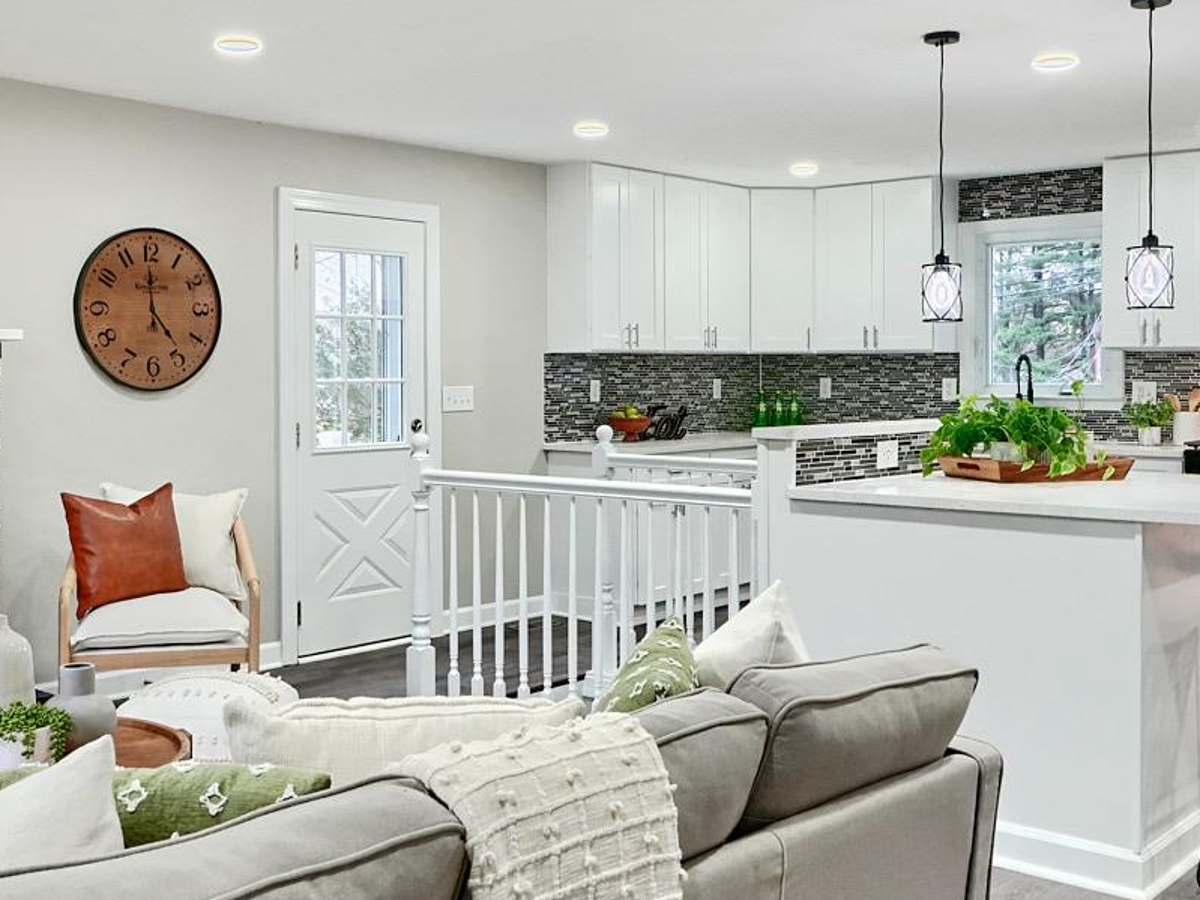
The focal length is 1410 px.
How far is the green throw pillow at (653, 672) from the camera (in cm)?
220.5
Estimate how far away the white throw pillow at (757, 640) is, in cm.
242.6
